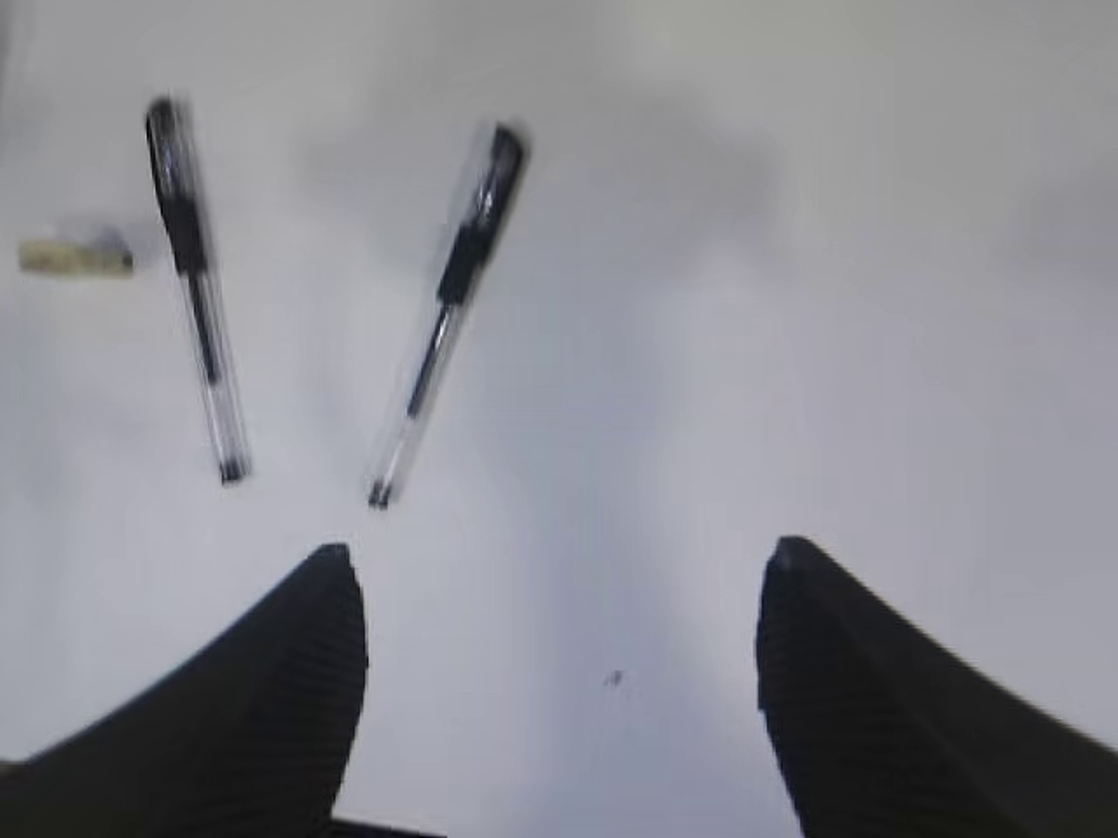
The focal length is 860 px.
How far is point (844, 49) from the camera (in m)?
0.292
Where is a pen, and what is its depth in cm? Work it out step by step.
Position in the image: (476, 240)
Opposite edges: (376, 507), (515, 132)
Span in the image = √((515 − 376)² + (507 − 132)²) = 400 px
Physical span ≈ 14.4 cm
Distance = focal length × physical span ÷ span in the image = 860 × 14.4 ÷ 400 = 31.0 cm
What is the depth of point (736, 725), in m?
0.307
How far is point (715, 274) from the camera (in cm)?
30.0
